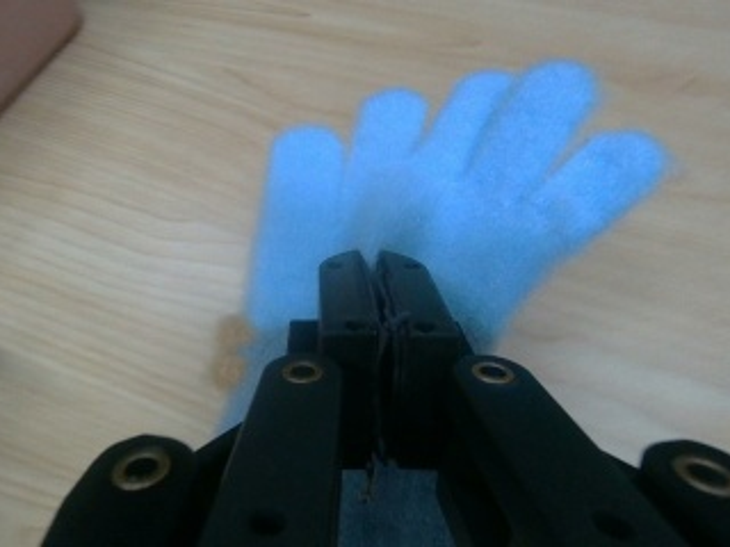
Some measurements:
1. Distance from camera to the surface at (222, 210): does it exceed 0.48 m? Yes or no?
No.
